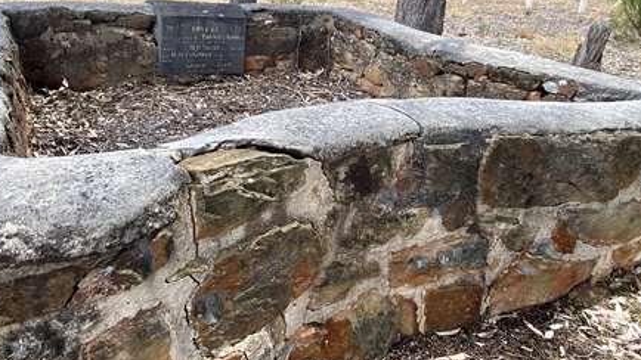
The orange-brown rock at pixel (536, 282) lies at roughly 159.9cm from the camera.
